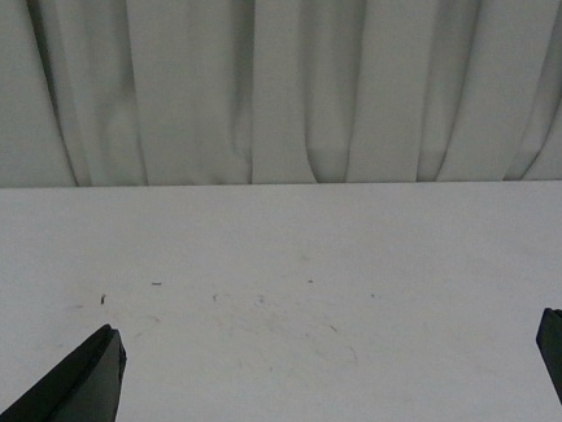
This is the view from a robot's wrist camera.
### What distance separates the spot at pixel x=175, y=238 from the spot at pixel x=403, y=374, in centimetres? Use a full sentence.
The direct distance between the spot at pixel x=175, y=238 and the spot at pixel x=403, y=374 works out to 31cm.

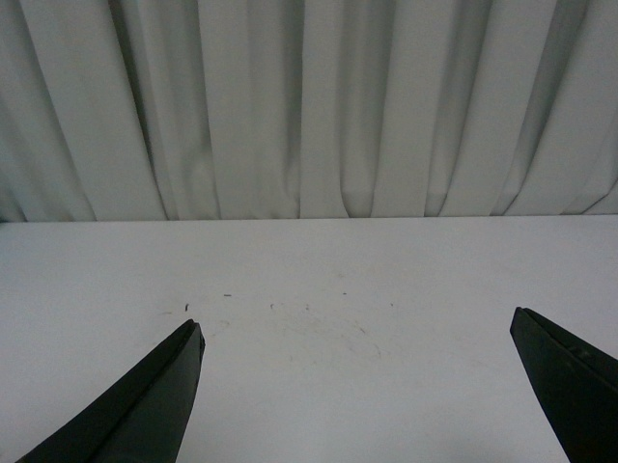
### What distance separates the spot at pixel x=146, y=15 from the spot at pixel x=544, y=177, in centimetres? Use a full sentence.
The direct distance between the spot at pixel x=146, y=15 and the spot at pixel x=544, y=177 works out to 62cm.

